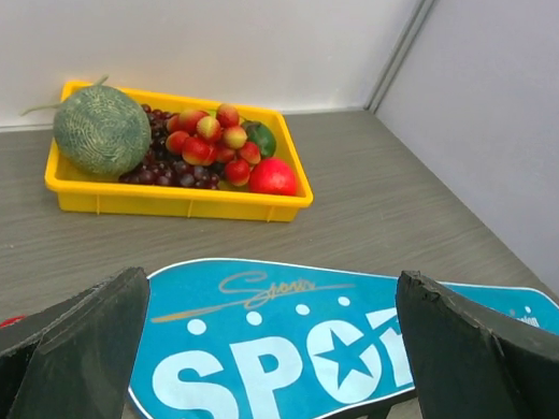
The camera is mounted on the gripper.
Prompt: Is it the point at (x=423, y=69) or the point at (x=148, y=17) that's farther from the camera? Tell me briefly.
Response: Looks like the point at (x=423, y=69).

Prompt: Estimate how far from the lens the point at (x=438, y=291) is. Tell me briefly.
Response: 12cm.

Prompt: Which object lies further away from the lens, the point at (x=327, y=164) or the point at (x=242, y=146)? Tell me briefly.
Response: The point at (x=327, y=164) is deeper.

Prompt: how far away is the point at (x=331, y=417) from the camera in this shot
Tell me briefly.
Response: About 45cm.

